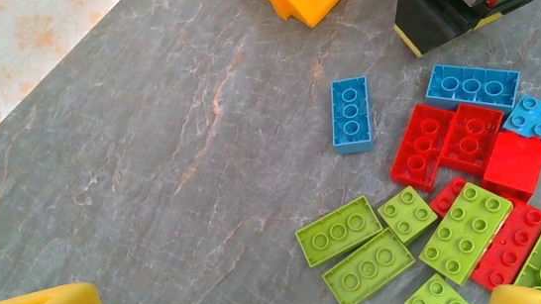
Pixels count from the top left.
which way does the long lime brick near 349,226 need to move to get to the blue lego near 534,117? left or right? right
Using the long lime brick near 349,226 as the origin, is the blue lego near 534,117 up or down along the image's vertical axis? up
